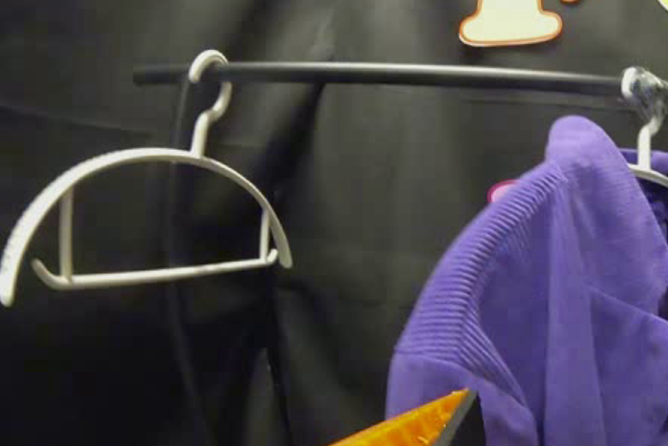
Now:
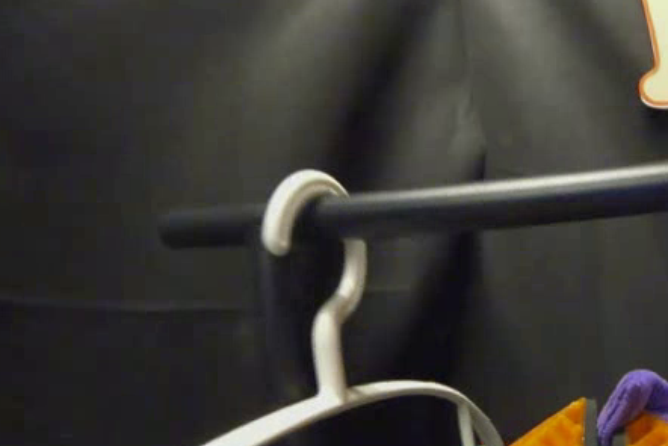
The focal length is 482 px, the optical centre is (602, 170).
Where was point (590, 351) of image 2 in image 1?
[374, 216]
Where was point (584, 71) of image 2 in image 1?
[425, 9]
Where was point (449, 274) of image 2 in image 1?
[290, 146]
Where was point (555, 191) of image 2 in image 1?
[298, 68]
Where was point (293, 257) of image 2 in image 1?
[197, 88]
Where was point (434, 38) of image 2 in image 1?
out of view
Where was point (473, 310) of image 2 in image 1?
[299, 174]
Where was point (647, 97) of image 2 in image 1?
[464, 35]
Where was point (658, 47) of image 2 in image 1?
out of view
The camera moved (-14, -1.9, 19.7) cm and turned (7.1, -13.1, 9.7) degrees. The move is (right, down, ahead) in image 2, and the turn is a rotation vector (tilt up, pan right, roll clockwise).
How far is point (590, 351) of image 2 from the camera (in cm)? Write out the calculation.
Same point in image 1: (374, 216)
Lens distortion: too large to triangulate
Depth ≈ 48.0 cm
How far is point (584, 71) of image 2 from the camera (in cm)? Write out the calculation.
Same point in image 1: (425, 9)
Lens distortion: too large to triangulate
Depth ≈ 61.8 cm
